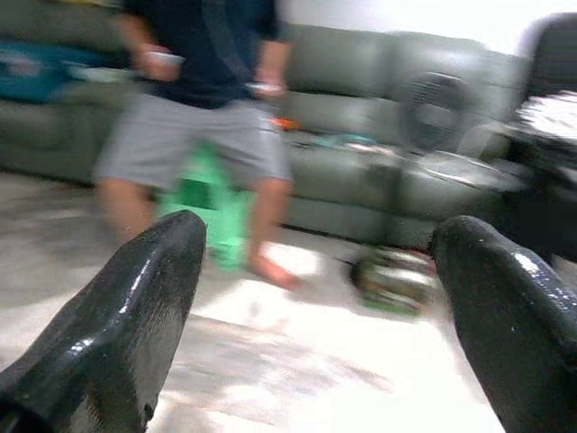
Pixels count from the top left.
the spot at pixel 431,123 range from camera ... 107.6 centimeters
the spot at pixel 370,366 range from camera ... 106.7 centimeters
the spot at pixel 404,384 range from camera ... 102.4 centimeters
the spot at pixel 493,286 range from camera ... 7.5 centimeters
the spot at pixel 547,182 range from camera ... 93.0 centimeters
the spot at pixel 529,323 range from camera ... 6.4 centimeters
